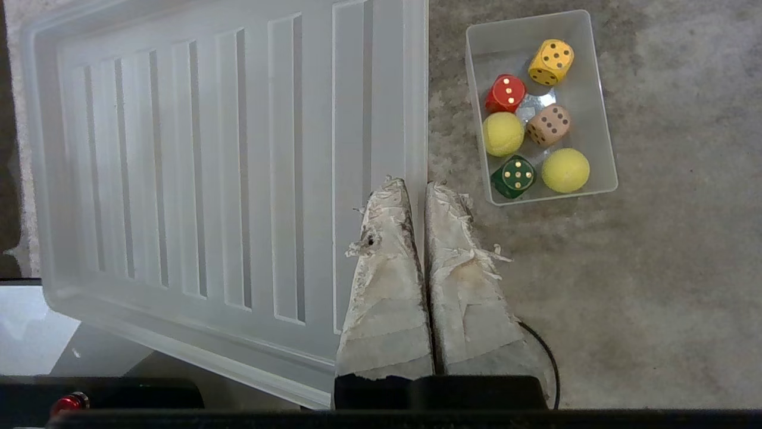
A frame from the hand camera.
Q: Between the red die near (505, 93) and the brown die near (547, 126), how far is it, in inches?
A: 3.1 in
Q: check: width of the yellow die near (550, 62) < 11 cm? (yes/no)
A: yes
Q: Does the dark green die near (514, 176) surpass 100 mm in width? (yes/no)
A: no
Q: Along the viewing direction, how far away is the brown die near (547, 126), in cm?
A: 56.9 cm
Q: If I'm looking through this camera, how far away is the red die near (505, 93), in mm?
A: 572 mm
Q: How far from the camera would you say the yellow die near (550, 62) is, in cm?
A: 57.0 cm
